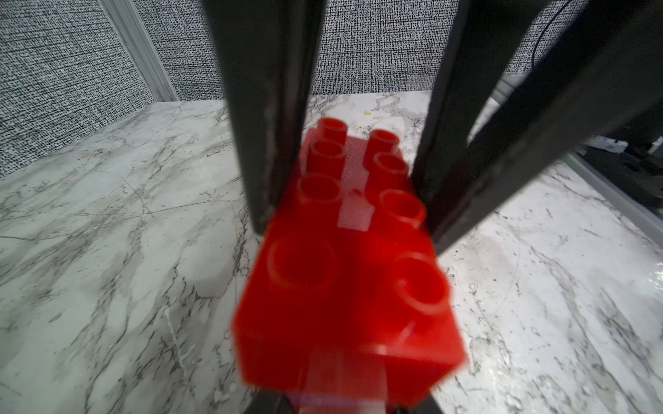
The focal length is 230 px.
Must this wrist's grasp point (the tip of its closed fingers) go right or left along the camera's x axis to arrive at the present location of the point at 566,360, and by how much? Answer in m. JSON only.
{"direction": "right", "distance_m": 0.110}

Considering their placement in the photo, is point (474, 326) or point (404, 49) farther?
point (404, 49)

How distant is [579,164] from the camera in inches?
8.57

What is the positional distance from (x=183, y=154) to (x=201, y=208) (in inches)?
4.65

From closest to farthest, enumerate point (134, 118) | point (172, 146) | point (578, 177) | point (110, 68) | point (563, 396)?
point (563, 396)
point (578, 177)
point (172, 146)
point (134, 118)
point (110, 68)

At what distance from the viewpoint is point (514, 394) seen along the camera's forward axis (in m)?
0.104

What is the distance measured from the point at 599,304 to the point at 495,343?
70mm

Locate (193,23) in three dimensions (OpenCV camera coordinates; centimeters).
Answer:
(-29.1, -35.4, 46.5)

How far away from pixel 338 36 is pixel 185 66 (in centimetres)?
34.0

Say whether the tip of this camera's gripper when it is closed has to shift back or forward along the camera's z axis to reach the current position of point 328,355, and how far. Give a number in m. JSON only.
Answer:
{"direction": "back", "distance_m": 0.056}

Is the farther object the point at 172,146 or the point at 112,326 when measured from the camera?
the point at 172,146

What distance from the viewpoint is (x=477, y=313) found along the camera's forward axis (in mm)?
130

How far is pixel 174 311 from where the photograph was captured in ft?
0.458

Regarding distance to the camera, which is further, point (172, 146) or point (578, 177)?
point (172, 146)

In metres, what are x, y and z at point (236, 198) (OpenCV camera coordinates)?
(-0.095, -0.011, 0.215)

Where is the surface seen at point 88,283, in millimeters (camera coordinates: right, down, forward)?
(-170, 46, 157)

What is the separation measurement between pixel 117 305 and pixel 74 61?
19.10 inches

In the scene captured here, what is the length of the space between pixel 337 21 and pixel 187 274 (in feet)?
1.620

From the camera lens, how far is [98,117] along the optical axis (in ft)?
1.221

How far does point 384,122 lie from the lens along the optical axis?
322 millimetres

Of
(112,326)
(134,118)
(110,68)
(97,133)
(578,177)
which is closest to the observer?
(112,326)

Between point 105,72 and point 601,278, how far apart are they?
2.346ft

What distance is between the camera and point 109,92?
42.7cm

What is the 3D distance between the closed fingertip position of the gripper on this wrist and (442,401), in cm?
5.5

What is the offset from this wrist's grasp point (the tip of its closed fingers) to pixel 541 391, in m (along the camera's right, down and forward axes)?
(0.092, 0.026, 0.009)

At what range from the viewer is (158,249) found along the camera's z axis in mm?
174

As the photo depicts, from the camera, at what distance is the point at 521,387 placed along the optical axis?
4.16 inches
